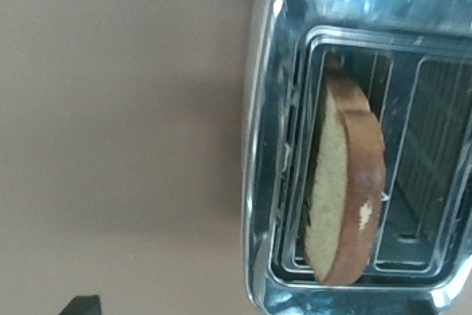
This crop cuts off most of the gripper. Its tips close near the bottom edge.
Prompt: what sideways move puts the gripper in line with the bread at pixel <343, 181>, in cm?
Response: right 3.7

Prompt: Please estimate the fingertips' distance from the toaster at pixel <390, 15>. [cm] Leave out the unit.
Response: 16.5

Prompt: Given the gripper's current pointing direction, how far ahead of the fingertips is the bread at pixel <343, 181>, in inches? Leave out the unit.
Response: 3.9

